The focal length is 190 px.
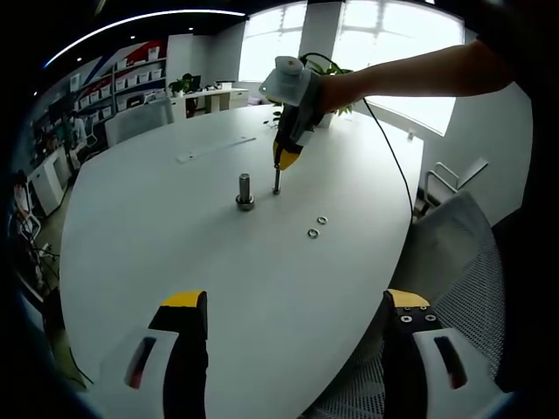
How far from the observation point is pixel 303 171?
470mm

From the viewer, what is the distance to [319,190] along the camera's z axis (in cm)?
41.0

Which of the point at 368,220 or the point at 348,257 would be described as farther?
the point at 368,220

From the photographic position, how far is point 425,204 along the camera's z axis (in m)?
1.20

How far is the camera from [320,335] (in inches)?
7.19

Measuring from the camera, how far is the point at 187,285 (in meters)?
0.21

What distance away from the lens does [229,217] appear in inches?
12.32

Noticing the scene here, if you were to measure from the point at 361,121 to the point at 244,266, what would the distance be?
4.850 ft

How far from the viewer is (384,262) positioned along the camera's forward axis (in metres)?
0.28

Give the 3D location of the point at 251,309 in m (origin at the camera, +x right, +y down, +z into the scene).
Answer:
(-0.046, 0.116, 0.200)

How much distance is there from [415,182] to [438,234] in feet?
1.11

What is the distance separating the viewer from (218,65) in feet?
10.38

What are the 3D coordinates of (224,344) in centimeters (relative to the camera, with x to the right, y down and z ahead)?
(-7.3, 14.7, 16.0)

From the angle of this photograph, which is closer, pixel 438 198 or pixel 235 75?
pixel 438 198

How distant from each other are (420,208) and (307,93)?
161.2 centimetres

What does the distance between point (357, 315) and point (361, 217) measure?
8.06 inches

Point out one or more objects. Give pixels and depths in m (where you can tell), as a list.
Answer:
- small bolt (277, 179): 0.367 m
- mesh chair (455, 262)

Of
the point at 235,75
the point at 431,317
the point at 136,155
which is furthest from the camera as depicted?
the point at 235,75
